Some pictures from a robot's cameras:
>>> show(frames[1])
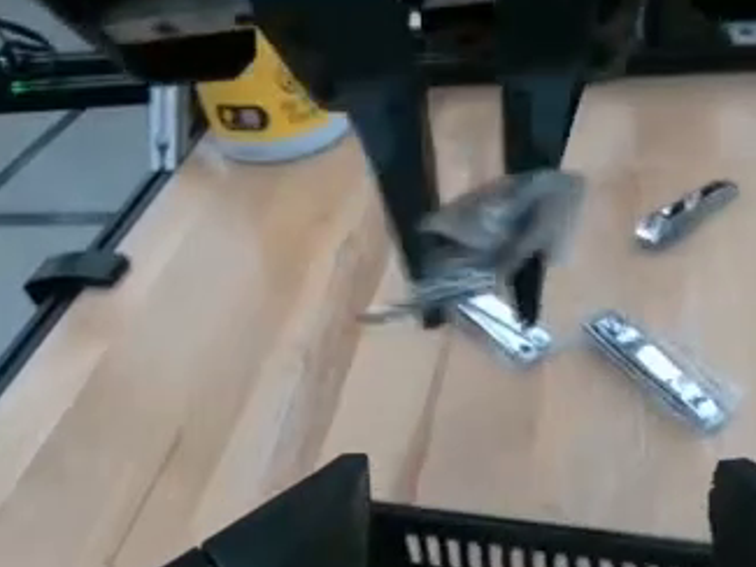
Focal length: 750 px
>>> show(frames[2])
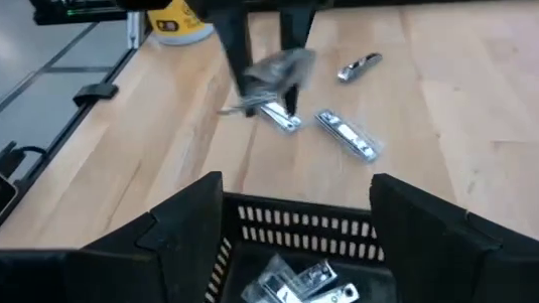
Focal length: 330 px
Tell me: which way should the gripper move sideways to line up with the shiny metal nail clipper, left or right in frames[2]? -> right
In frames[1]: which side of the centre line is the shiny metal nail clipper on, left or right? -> right
